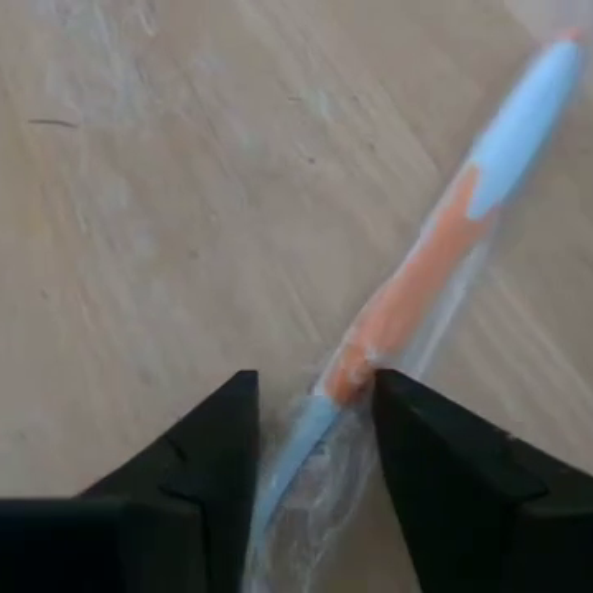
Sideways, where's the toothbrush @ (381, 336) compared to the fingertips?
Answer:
About 13 mm to the right.
